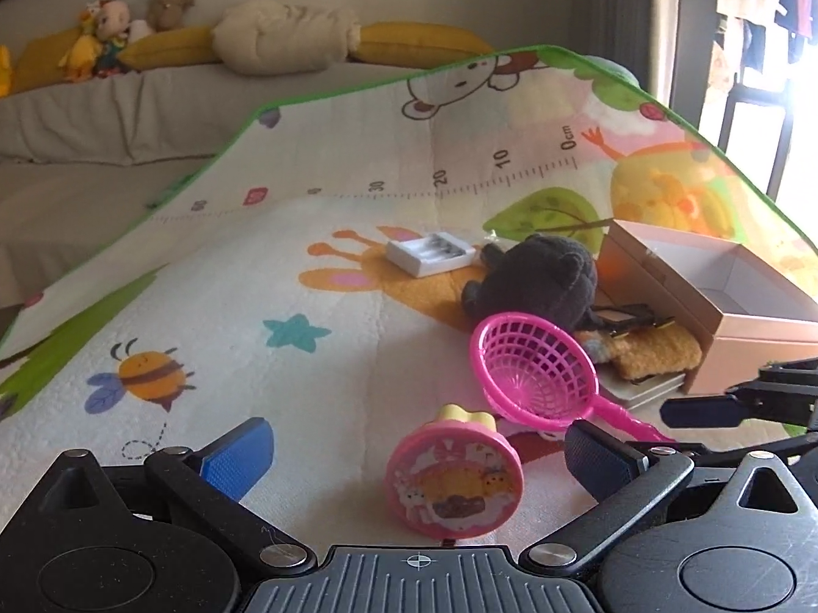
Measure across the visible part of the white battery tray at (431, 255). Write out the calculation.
Actual span ~ 8.6 cm
Opposite edges: (389, 261), (474, 247)
Span in the image = sqrt((474 - 389)**2 + (261 - 247)**2) = 86 px
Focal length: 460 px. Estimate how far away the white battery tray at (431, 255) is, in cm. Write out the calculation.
Distance from the camera = focal length * actual span / span in the image = 460 * 8.6 / 86 = 46.0 cm
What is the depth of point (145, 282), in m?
0.369
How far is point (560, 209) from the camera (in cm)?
59.6
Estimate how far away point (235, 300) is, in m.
0.325
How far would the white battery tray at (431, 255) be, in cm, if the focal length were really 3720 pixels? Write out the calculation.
Distance from the camera = focal length * actual span / span in the image = 3720 * 8.6 / 86 = 372.0 cm
